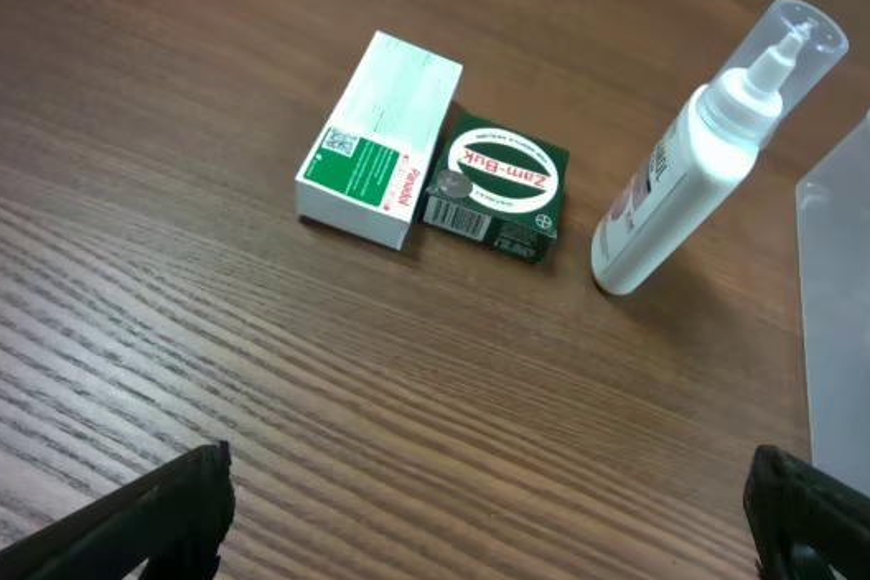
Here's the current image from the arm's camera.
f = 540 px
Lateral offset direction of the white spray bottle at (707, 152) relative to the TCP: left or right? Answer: Right
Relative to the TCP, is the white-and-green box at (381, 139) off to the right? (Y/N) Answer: N
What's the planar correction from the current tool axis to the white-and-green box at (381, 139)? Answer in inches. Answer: Left 2.0 inches / up 0.9 inches
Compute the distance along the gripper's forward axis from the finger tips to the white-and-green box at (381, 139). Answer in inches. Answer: 7.1 inches
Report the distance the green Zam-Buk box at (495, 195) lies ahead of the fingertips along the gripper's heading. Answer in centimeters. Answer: 17.5 centimeters
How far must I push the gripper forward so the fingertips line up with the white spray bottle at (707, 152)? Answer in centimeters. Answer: 13.1 centimeters
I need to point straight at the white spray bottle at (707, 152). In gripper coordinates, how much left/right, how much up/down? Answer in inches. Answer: Right 3.2 inches / up 1.1 inches
